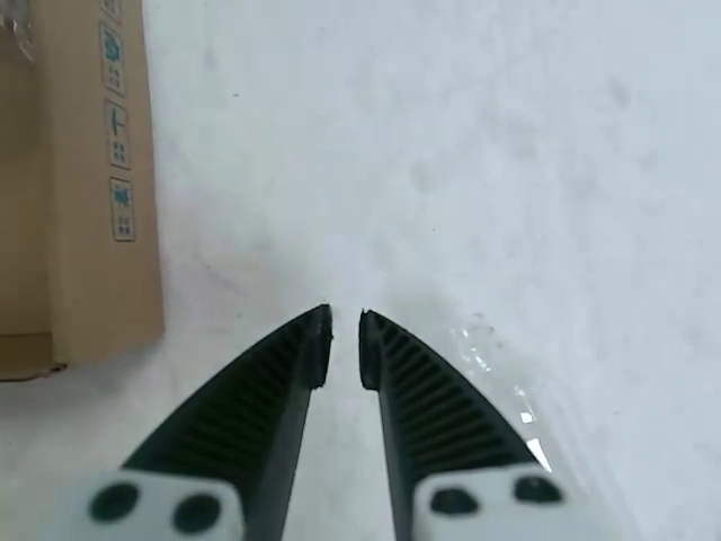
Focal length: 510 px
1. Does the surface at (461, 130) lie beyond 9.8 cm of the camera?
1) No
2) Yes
2)
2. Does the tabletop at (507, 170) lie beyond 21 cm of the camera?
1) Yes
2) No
2)
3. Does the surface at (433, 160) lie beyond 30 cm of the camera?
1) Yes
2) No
2)
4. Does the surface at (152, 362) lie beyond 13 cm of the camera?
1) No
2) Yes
2)
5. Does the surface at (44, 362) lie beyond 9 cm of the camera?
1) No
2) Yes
2)
